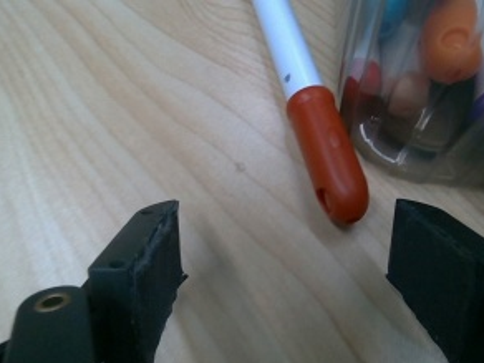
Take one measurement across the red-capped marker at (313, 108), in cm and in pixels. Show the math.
True size ≈ 1.5 cm
Edges: (289, 117), (333, 101)
Size in the image = √((333 - 289)² + (117 - 101)²) = 47 px
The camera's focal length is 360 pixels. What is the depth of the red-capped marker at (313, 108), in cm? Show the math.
Distance = focal length · true size / size in the image = 360 · 1.5 / 47 = 11.5 cm
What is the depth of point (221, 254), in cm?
11.3
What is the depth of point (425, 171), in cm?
12.4
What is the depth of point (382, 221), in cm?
11.8
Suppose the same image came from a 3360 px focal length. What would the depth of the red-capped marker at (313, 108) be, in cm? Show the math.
Distance = focal length · true size / size in the image = 3360 · 1.5 / 47 = 107.2 cm
